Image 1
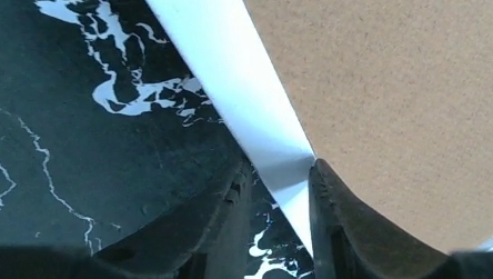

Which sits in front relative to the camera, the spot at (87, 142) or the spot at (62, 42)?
The spot at (62, 42).
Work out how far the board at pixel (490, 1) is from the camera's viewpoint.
138 millimeters.
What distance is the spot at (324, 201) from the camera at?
105 millimeters.
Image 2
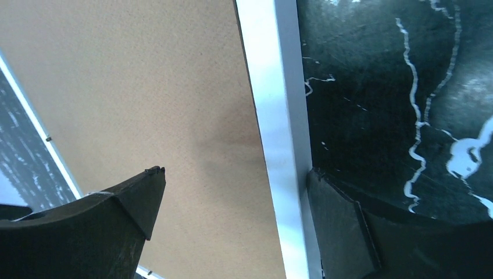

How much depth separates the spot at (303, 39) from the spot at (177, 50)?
27 millimeters.
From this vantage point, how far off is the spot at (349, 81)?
125 millimeters.
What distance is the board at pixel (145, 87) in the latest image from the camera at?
184 millimeters.
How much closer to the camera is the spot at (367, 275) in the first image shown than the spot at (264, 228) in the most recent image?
130 millimeters.
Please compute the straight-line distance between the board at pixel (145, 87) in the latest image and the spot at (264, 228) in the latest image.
137 millimeters.
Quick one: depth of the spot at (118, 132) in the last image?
228 millimeters.
